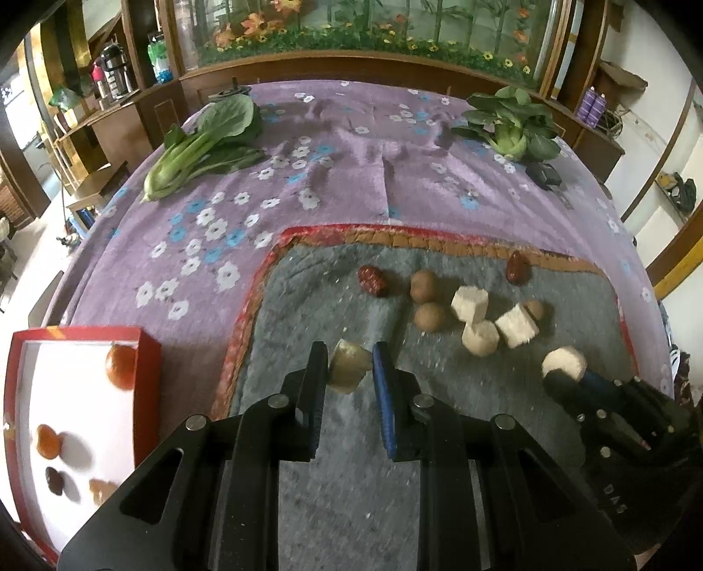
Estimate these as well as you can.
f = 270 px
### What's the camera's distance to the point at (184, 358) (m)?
0.174

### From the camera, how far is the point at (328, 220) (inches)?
9.8

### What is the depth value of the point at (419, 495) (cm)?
12.7

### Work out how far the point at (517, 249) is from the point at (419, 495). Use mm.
230

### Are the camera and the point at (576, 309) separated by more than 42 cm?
no

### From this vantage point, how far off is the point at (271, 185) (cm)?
27.8

